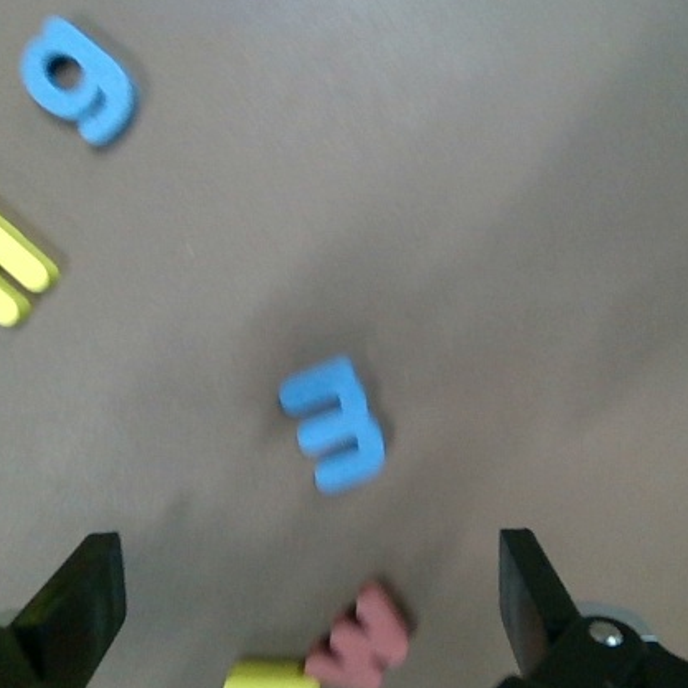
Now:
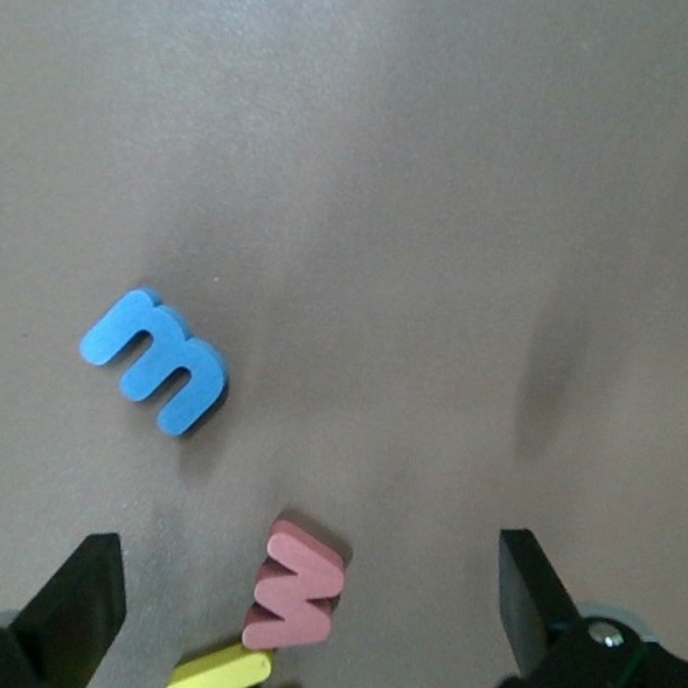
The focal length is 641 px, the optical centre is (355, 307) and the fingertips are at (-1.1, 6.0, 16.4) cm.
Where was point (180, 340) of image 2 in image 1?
[362, 414]
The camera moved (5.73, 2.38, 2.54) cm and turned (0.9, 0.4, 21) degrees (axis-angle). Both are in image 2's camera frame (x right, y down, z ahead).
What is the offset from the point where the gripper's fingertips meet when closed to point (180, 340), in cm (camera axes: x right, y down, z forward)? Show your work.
Match in image 1: (362, 414)
Lens distortion: small
Corrected for the turn = (362, 414) rotated by (-0.9, -0.4, -21) degrees = (397, 415)
Shift in x = 397 - 180 = 217 px
Pixels from centre = 397 - 355 = 42 px
Depth = (focal length * move right - pixels from centre * move ahead) / shift = (641 * 5.73 - 42 * 2.54) / 217 = (3672.93 - 106.68) / 217 = 3566.25 / 217 = 16.4 cm
Right of the camera = (x - centre x) * depth / focal length = (180 - 355) * 16.4 / 641 = -4.5 cm
Down from the camera = (y - centre y) * depth / focal length = (340 - 307) * 16.4 / 641 = 0.8 cm
Offset = (right, down, depth) - fingertips = (-4.5, 0.8, 16.4) - (-1.1, 6.0, 16.4) = (-3.4, -5.2, 0.0) cm
Between the fingers? no
